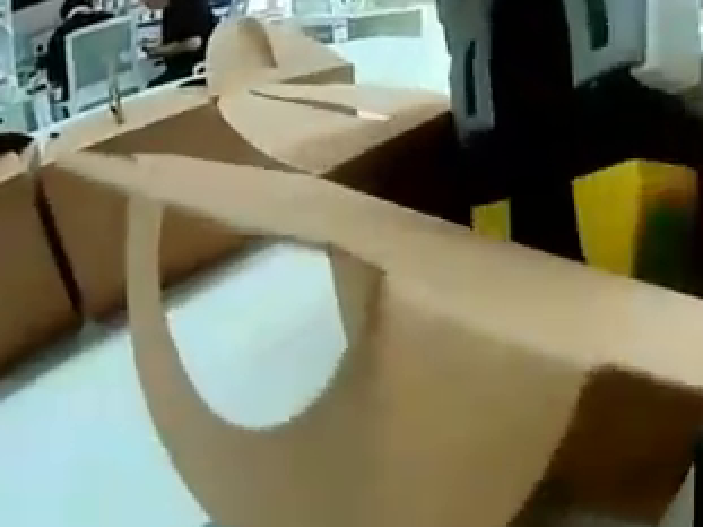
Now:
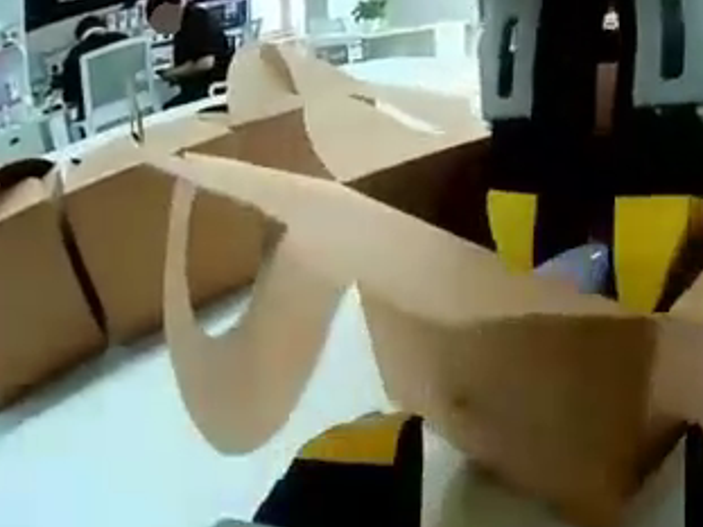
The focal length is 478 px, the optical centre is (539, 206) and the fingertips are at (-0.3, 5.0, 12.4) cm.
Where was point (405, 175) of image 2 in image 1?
[365, 160]
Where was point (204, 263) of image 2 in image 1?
[180, 237]
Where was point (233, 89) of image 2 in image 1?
[212, 65]
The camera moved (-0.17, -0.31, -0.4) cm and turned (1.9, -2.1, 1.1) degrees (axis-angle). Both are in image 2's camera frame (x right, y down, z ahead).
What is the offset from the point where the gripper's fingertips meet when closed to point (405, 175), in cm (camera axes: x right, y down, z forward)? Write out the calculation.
Same point in image 1: (365, 160)
Lens distortion: too large to triangulate
Depth ≈ 14.1 cm
Right of the camera ≈ -4.1 cm
Down from the camera ≈ -1.0 cm
Offset = (right, down, depth) − fingertips = (-4.1, -1.0, 14.1) − (-0.3, 5.0, 12.4) = (-3.8, -6.0, 1.7) cm
Is that point where the fingertips would close? no
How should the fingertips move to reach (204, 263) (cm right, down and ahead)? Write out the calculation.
Same point in image 1: (180, 237)
Lens distortion: too large to triangulate
Depth ≈ 19.7 cm
Right of the camera ≈ -17.0 cm
Down from the camera ≈ 2.9 cm
Offset = (right, down, depth) − fingertips = (-17.0, 2.9, 19.7) − (-0.3, 5.0, 12.4) = (-16.7, -2.1, 7.3) cm
Is that point where the fingertips would close? no
